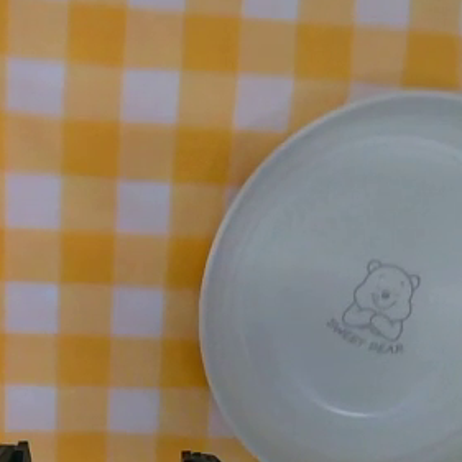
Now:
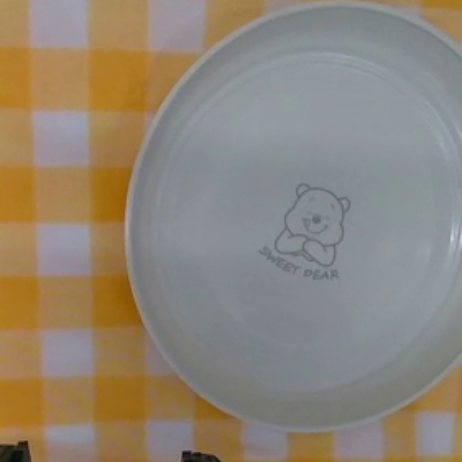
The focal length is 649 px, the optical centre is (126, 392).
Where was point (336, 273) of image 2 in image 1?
[401, 348]
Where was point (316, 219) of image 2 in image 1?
[385, 295]
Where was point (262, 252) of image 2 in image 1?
[329, 324]
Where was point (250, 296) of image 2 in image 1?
[315, 366]
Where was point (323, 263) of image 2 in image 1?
[388, 338]
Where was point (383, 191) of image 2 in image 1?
[454, 271]
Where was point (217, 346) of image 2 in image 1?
[279, 412]
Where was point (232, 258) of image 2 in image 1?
[300, 329]
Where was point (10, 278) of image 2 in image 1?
[84, 337]
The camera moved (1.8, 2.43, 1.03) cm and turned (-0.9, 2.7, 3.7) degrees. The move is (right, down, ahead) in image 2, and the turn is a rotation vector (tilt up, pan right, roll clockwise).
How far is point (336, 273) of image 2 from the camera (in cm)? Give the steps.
Match in image 1: (401, 348)
Lens distortion: small
Without the rotation = (401, 348) rotated by (0.9, -2.7, -3.7) degrees = (362, 322)
Shift in y = 322 - 273 = 49 px
Pixels from centre = 322 - 392 = -70 px
Depth = (focal length × move down - pixels from centre × move ahead) / shift = (649 × 2.43 - (-70) × 1.03) / 49 = (1577.07 - (-72.1)) / 49 = 1649.17 / 49 = 33.7 cm
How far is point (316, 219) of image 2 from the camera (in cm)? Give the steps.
Match in image 1: (385, 295)
Lens distortion: small
Without the rotation = (385, 295) rotated by (0.9, -2.7, -3.7) degrees = (344, 271)
Shift in y = 271 - 219 = 52 px
Pixels from centre = 271 - 392 = -121 px
Depth = (focal length × move down - pixels from centre × move ahead) / shift = (649 × 2.43 - (-121) × 1.03) / 52 = (1577.07 - (-124.63)) / 52 = 1701.7 / 52 = 32.7 cm
